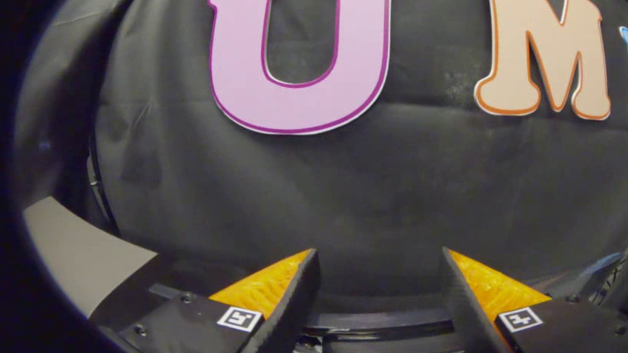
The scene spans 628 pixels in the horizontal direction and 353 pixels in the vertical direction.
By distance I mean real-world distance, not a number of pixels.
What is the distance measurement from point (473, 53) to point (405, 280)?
1.347 ft

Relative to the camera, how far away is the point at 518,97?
8.32 inches

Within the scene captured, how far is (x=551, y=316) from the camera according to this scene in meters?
0.043

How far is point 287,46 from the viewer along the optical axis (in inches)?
11.56

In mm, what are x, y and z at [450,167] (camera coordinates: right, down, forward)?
(176, -12, 292)

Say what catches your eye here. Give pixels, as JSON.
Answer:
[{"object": "top-loading washing machine", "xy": [381, 351]}, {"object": "lid", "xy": [381, 321]}]

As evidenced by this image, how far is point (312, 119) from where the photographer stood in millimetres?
317

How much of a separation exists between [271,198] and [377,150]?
18.3 centimetres

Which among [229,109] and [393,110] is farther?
[229,109]

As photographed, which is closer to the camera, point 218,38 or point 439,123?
point 439,123

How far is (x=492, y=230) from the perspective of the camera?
30.8cm

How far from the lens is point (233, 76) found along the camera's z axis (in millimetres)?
332

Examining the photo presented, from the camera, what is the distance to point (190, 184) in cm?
42.4

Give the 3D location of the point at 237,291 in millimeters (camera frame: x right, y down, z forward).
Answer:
(-40, 61, 104)

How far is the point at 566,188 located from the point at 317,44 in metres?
0.466

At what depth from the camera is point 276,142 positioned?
1.151ft

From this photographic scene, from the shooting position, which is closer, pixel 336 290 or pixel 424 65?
pixel 424 65

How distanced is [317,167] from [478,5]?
334 mm
